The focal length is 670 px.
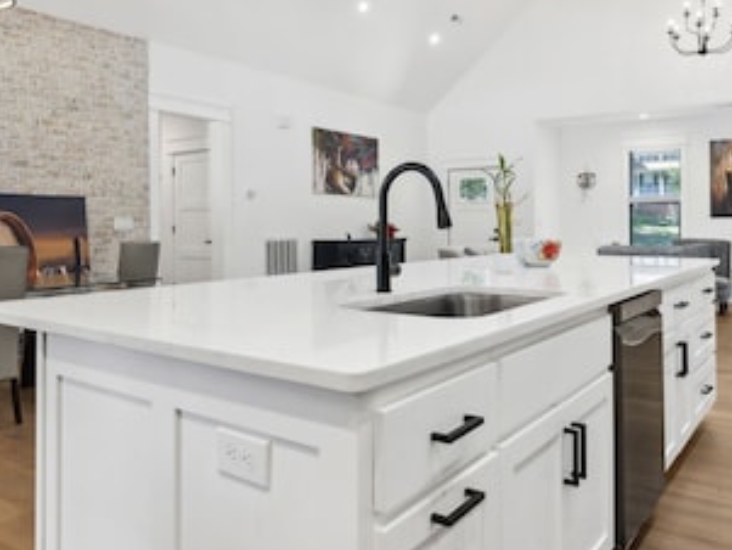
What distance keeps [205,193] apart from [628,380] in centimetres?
613

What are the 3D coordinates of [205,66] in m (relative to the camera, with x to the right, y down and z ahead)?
(-1.72, -2.22, 6.90)

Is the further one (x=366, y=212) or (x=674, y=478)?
(x=366, y=212)

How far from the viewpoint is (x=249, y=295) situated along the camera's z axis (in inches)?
72.8

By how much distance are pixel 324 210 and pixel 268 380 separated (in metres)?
7.65

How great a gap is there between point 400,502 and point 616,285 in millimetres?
1387

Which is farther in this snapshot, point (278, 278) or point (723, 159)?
point (723, 159)

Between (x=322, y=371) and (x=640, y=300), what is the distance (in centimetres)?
158

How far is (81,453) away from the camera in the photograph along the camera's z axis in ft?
4.59

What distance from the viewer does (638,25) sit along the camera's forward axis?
28.9 ft

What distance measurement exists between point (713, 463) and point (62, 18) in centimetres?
565

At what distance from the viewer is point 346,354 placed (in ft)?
3.48

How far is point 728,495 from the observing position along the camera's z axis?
9.13 feet

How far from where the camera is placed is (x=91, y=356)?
53.8 inches

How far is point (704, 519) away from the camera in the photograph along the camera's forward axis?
256 centimetres

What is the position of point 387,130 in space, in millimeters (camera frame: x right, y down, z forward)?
(288, -2144, 9732)

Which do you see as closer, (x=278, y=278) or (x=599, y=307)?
(x=599, y=307)

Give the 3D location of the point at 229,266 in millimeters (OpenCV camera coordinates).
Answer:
(-1537, -116, 7407)

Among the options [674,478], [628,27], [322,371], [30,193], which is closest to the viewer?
[322,371]

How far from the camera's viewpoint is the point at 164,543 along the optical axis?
1.23m

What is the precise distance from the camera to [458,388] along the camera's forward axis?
1.22 m

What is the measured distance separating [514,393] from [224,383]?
2.05 ft

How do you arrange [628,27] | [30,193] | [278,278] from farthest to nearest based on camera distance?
[628,27]
[30,193]
[278,278]
